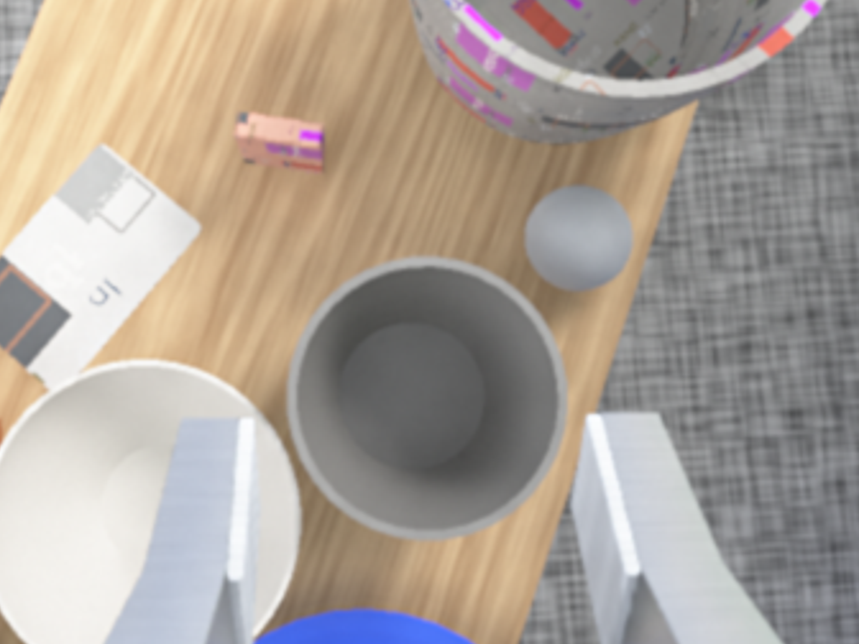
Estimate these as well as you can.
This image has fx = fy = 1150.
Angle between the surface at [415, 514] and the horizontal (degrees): 80
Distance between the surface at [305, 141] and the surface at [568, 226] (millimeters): 100
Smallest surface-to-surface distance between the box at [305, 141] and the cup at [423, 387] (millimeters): 54
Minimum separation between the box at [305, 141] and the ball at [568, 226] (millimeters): 81
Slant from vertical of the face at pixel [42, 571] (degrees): 29
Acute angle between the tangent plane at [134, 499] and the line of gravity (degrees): 90
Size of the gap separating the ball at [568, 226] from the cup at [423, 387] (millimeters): 31
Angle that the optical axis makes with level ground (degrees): 84
